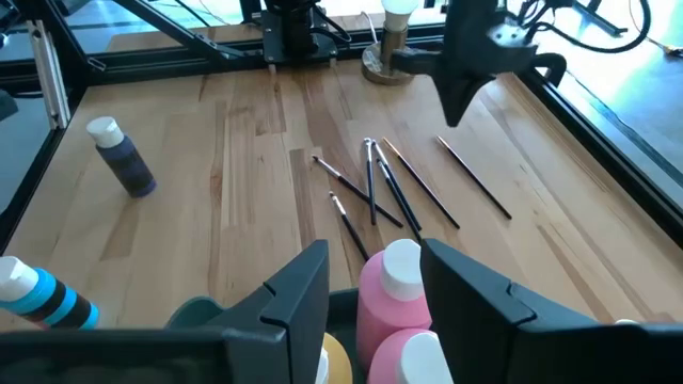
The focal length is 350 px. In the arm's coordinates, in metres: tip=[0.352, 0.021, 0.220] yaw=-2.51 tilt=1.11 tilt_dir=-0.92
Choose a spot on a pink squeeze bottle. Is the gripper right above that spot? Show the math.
Pink squeeze bottle: at (395, 283)
Going straight down, the gripper lands at: (376, 350)
Offset right in the image ≈ 0.011 m
Offset up in the image ≈ 0.025 m
Image right, in the arm's axes = (cos(yaw), sin(yaw)) = (cos(-2.51), sin(-2.51)) = (-0.807, -0.590)
Image up, in the arm's axes = (-sin(yaw), cos(yaw)) = (0.590, -0.807)
Move = offset right × image right + offset up × image up = 0.011 × (-0.807, -0.590) + 0.025 × (0.590, -0.807) = (0.006, -0.027) m
Goal = tip + move = (0.352, 0.021) + (0.006, -0.027) = (0.358, -0.006) m
Distance to move = √(0.006² + (-0.027)²) = 0.028 m
Lined up (within 0.02 m)? 0.028 ≥ 0.02, so no
